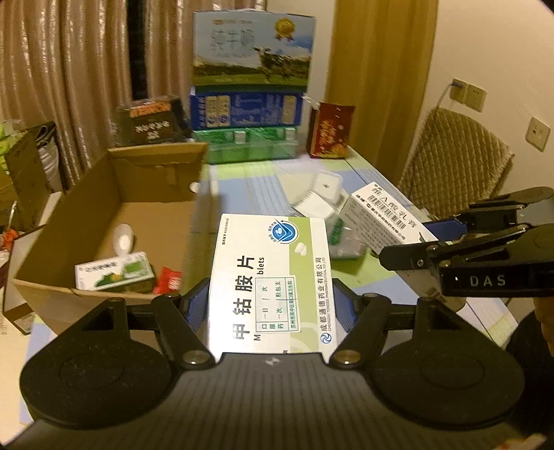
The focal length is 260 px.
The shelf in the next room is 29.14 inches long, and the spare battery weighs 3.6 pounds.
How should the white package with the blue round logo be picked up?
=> Grip it gently by its sides so that the packaging isn't crushed or torn.
depth check: the surface at (256, 32) beyond the spot near (168, 280)? (Y/N)
=> Y
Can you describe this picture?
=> A black gripper is at a table with a white printed package in front, an open cardboard box on the left, more packages behind, and a woven chair on the right.
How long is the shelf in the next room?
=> 29.14 inches
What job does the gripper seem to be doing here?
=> It seems to be picking up packaged goods at a table, perhaps to pack them into a box.
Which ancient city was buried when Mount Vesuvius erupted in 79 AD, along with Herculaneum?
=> Pompeii
Find the depth of the wicker chair near (456, 162). (in centimeters)
=> approx. 78.0 cm
